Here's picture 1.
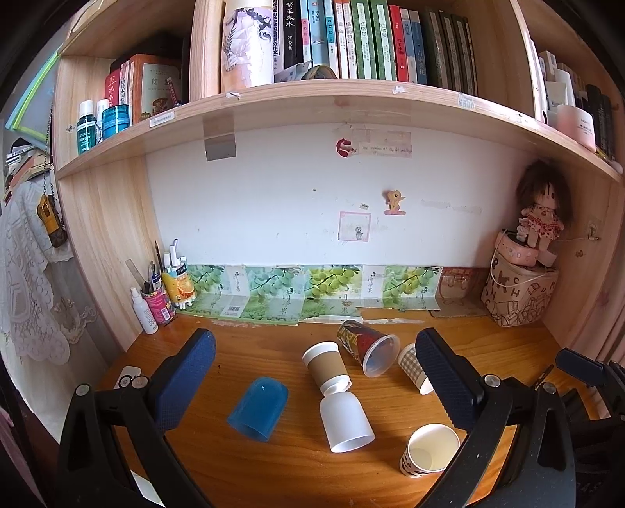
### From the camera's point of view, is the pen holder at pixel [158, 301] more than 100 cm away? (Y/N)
N

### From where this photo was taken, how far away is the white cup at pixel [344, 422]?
Roughly 28.2 cm

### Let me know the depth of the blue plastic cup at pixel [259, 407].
Roughly 31.0 cm

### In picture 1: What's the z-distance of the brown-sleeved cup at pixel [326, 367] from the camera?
Roughly 37.6 cm

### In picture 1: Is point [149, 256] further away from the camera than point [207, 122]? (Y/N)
Y

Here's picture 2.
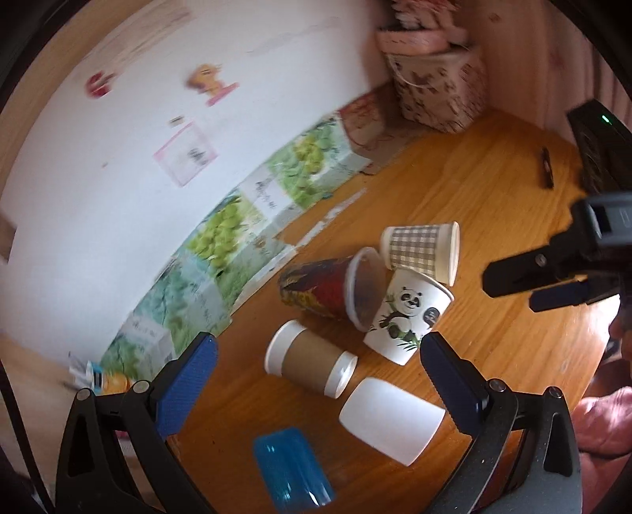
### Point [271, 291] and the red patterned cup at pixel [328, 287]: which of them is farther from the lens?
Point [271, 291]

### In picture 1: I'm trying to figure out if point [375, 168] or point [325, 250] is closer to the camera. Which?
Point [375, 168]

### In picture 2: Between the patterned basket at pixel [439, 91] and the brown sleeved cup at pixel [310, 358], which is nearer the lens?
The brown sleeved cup

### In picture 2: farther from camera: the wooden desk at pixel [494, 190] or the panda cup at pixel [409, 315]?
The wooden desk

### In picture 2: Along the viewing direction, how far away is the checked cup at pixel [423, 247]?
Roughly 23.7 cm

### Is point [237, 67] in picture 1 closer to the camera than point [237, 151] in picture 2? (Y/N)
Y

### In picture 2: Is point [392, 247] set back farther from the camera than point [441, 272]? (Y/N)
Y

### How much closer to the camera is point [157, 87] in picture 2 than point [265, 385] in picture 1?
14.9 cm

